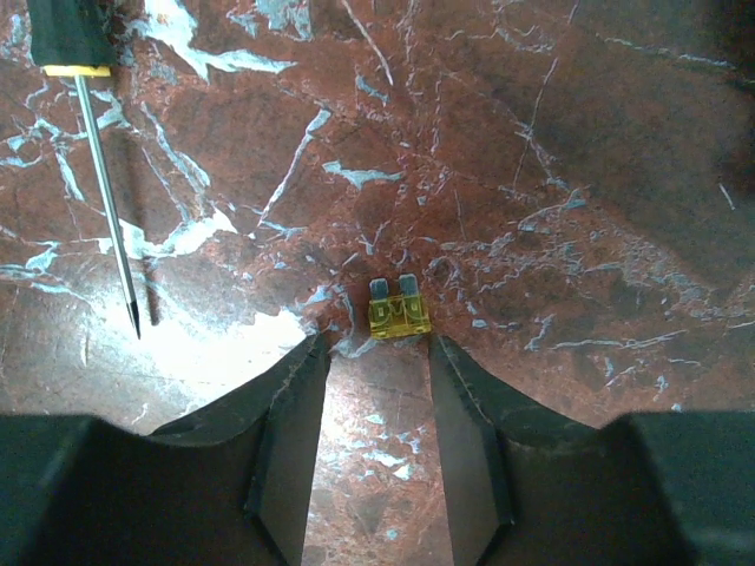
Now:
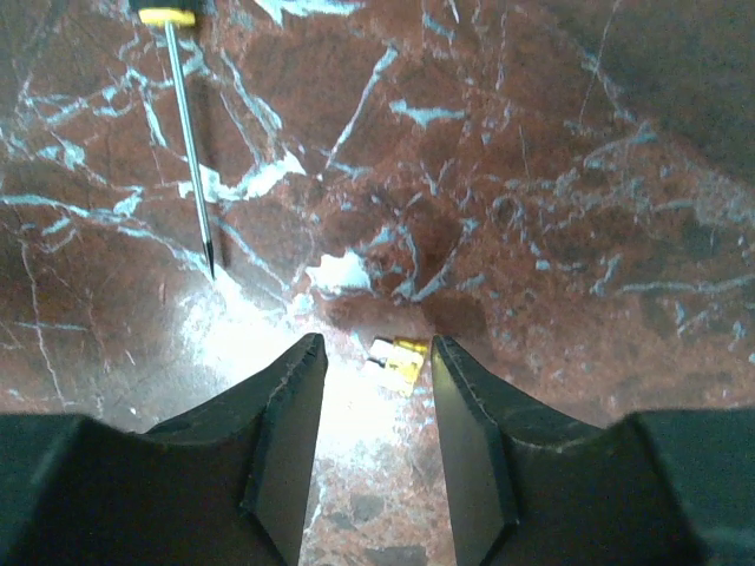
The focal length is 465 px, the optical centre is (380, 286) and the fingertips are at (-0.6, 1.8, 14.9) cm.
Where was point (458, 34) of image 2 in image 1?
[392, 97]
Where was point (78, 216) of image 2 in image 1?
out of view
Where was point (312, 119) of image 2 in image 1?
[242, 177]
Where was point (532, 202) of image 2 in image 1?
[468, 263]
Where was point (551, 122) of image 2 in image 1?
[486, 186]
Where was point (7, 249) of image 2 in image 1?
out of view
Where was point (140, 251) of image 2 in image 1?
[58, 308]
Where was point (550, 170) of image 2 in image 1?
[485, 233]
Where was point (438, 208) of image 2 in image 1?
[374, 268]
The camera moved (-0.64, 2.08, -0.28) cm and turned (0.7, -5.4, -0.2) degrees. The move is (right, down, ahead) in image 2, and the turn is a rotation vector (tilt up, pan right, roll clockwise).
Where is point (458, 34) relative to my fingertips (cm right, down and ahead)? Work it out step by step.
Match in image 1: (392, 97)
Lens distortion: small
With the camera's turn undone = (392, 97) rotated by (-0.7, 5.4, 0.2) degrees = (437, 102)
Shift in y = 102 − 34 = 68 px
Pixels from centre = 102 − 286 = -184 px
Depth = (focal length × move down − pixels from centre × move ahead) ÷ shift = (465 × 2.08 − (-184) × (-0.28)) ÷ 68 = (967.2 − 51.52) ÷ 68 = 915.68 ÷ 68 = 13.5 cm
Right of the camera = (x − centre x) × depth ÷ focal length = (458 − 380) × 13.5 ÷ 465 = 2.3 cm
Down from the camera = (y − centre y) × depth ÷ focal length = (34 − 286) × 13.5 ÷ 465 = -7.3 cm
Offset = (right, down, depth) − fingertips = (2.3, -7.3, 13.5) − (-0.6, 1.8, 14.9) = (2.9, -9.1, -1.4) cm
Would the fingertips close on that exact spot? no
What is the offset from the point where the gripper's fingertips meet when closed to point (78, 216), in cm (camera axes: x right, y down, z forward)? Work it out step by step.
Match in image 1: out of view, so can't triangulate
Depth by eye ≈ 15.7 cm
Right of the camera = (x − centre x) × depth ÷ focal length = (78 − 380) × 15.7 ÷ 465 = -10.2 cm
Down from the camera = (y − centre y) × depth ÷ focal length = (216 − 286) × 15.7 ÷ 465 = -2.4 cm
Offset = (right, down, depth) − fingertips = (-10.2, -2.4, 15.7) − (-0.6, 1.8, 14.9) = (-9.6, -4.2, 0.8) cm
Would the fingertips close on that exact spot? no
